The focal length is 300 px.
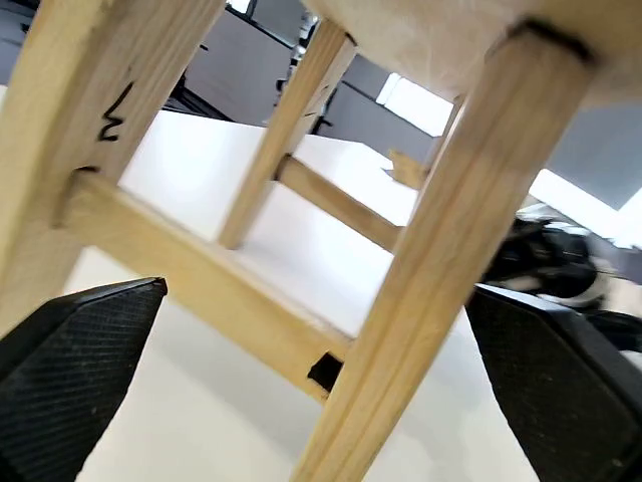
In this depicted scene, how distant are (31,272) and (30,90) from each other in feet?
0.216

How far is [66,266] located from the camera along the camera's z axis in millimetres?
117

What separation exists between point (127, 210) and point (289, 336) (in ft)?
0.239

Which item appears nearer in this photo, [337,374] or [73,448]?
[73,448]

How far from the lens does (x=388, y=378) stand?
92mm

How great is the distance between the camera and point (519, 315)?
0.225ft

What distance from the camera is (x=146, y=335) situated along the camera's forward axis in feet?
0.296

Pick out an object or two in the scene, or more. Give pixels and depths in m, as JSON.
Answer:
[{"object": "crossbar", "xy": [201, 290], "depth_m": 0.109}, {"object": "leg", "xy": [450, 250], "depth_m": 0.074}]

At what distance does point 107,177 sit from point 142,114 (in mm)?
29

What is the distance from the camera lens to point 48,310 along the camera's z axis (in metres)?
0.061

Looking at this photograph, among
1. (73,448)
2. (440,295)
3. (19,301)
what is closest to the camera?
(73,448)

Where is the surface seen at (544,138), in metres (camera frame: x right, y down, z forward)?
(0.046, -0.026, 0.063)

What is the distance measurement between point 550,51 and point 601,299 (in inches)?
7.86

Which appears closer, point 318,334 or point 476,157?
point 476,157

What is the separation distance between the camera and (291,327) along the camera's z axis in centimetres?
10.3

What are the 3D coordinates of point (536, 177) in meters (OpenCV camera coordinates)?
(0.046, -0.018, 0.066)

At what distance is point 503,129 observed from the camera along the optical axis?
6.4 cm

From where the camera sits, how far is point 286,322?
10.3 centimetres
